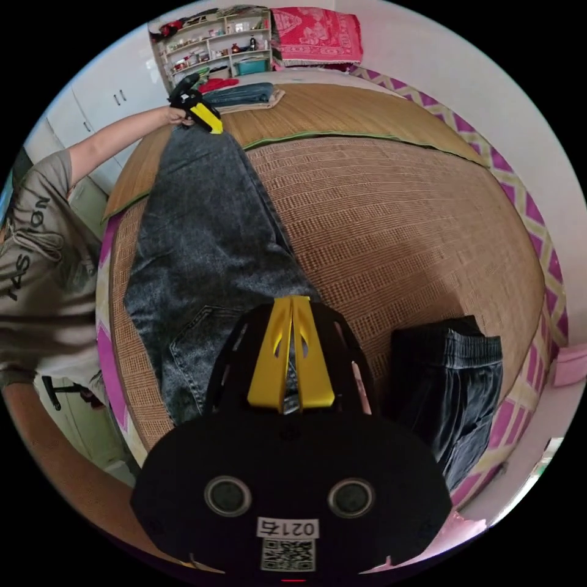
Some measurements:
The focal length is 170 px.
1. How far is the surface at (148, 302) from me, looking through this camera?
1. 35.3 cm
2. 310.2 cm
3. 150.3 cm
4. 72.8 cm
1.
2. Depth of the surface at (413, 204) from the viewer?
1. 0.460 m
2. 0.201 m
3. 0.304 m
1.
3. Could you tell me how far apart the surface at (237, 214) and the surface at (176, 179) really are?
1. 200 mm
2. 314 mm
2.
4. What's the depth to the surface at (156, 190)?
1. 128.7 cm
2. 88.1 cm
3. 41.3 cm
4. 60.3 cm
3.
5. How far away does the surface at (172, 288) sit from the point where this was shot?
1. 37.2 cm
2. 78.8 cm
1.
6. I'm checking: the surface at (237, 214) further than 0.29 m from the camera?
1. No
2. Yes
2.
